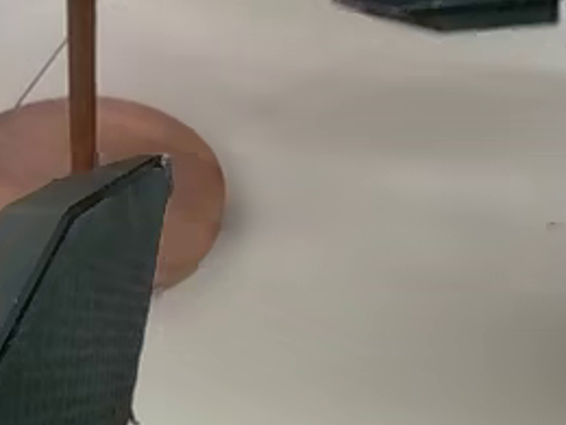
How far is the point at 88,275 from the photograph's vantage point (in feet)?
0.267

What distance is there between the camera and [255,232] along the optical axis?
44.5 cm

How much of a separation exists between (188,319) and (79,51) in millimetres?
129

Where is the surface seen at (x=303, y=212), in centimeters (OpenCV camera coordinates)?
(1.2, -0.1, 45.9)

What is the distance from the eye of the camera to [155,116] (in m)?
0.481

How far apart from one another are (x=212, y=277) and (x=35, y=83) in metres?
0.171

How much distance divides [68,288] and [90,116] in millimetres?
343

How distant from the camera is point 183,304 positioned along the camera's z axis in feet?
1.330

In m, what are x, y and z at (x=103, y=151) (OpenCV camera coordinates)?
(-0.091, -0.032, 0.451)

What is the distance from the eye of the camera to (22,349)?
2.73 inches

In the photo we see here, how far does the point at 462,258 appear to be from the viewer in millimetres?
452

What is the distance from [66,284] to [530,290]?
0.395 meters

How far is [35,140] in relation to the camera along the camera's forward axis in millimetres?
450

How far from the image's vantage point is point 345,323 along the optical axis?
410mm

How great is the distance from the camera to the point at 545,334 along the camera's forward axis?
16.64 inches

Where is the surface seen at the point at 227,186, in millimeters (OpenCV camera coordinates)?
(-29, -15, 465)
